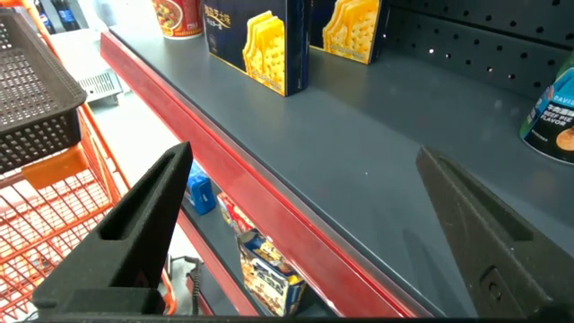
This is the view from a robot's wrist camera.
Operator: Tell me how far into the scene the spot at pixel x=427, y=305 sits, measured from the camera. Measure in cm. A rough figure will do. Answer in a sentence.
Robot: Along the camera's viewing axis, the spot at pixel x=427, y=305 is 17 centimeters out.
Operator: Work out which of the spot at pixel x=331, y=74 and the spot at pixel x=372, y=165 is closer to the camera. Answer in a sentence.
Robot: Of the spot at pixel x=331, y=74 and the spot at pixel x=372, y=165, the shallower in depth is the spot at pixel x=372, y=165.
Operator: I need the depth offset of the spot at pixel x=343, y=48 relative to the spot at pixel x=223, y=92, please. Measure in cm. A rough figure will do. Answer in a sentence.
Robot: The additional distance from the camera to the spot at pixel x=343, y=48, beyond the spot at pixel x=223, y=92, is 6 centimeters.
Operator: Depth comparison between the spot at pixel x=87, y=266 and the spot at pixel x=450, y=93: which is farther? Answer in a sentence.
Robot: Of the spot at pixel x=87, y=266 and the spot at pixel x=450, y=93, the more remote from the camera is the spot at pixel x=450, y=93.
